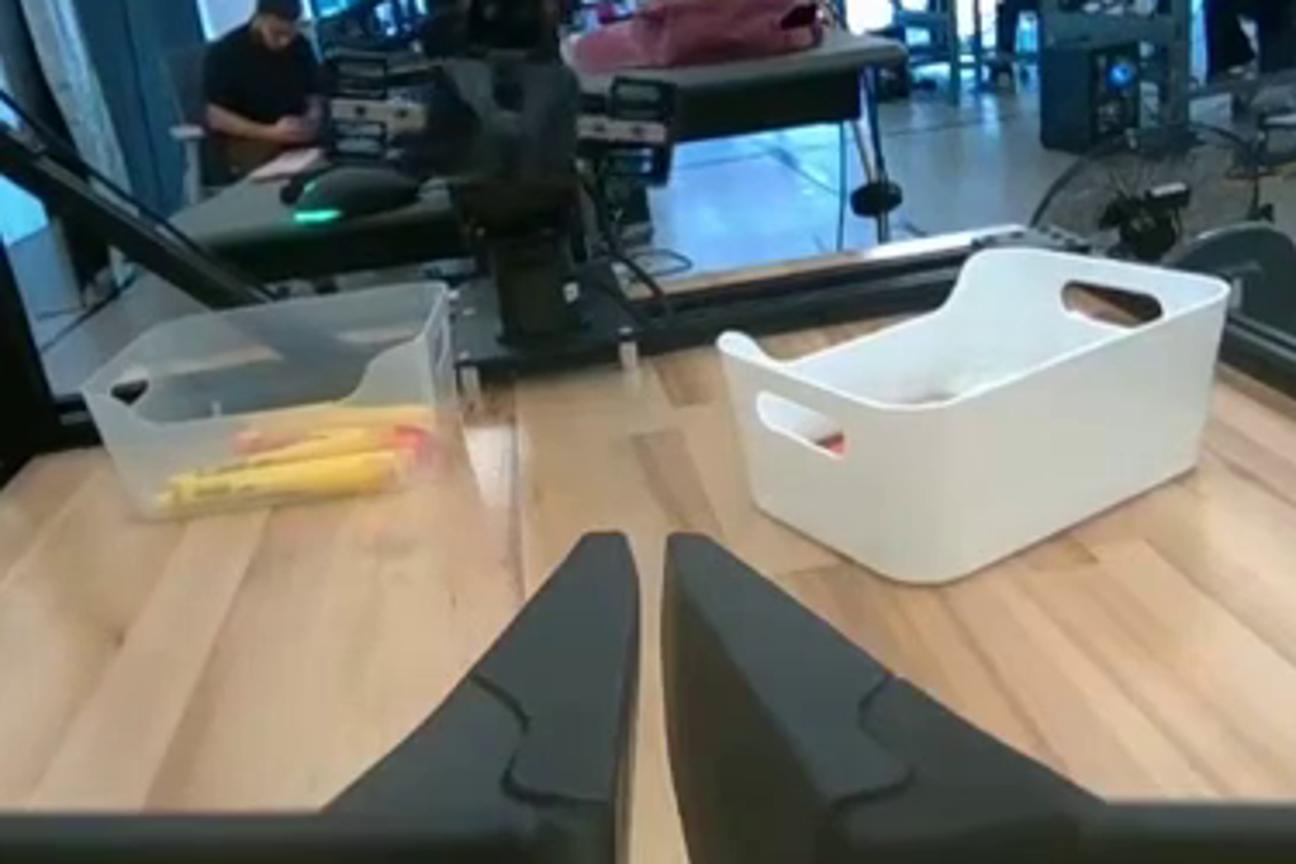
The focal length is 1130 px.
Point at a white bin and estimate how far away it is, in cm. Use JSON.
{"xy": [979, 423], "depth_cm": 41.7}
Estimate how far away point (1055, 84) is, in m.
4.367
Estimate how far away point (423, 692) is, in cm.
43.0
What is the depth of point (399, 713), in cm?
42.0
